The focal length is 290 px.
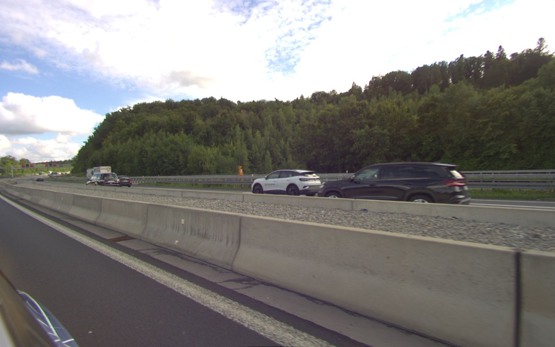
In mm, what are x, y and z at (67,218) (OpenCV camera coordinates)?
(-8084, 1739, 11339)

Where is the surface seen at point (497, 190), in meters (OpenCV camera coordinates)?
(5.41, 0.42, 6.96)

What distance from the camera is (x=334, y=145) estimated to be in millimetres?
51574

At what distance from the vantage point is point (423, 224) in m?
4.35

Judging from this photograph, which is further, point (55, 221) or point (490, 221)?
point (55, 221)

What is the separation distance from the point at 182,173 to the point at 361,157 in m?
49.3

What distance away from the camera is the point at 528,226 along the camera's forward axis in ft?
13.2

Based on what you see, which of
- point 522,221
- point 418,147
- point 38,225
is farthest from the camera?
point 418,147

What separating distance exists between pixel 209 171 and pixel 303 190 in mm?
60364

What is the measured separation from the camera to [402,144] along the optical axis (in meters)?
46.6

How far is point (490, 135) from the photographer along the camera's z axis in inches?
1531

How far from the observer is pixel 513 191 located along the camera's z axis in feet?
22.1

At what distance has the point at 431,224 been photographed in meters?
4.28

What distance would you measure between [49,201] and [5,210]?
1.71 meters

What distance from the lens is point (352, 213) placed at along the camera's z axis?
5.51m

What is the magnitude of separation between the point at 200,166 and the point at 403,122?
49427 millimetres

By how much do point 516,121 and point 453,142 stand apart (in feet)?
31.8

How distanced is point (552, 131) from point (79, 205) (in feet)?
154

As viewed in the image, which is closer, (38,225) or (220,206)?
(220,206)

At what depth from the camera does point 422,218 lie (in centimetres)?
472

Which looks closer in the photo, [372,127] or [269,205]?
[269,205]

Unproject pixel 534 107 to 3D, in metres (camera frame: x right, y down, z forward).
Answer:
(31.18, -7.59, 34.42)

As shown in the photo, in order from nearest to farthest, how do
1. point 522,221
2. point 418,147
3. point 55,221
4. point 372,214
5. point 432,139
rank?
point 522,221 → point 372,214 → point 55,221 → point 432,139 → point 418,147
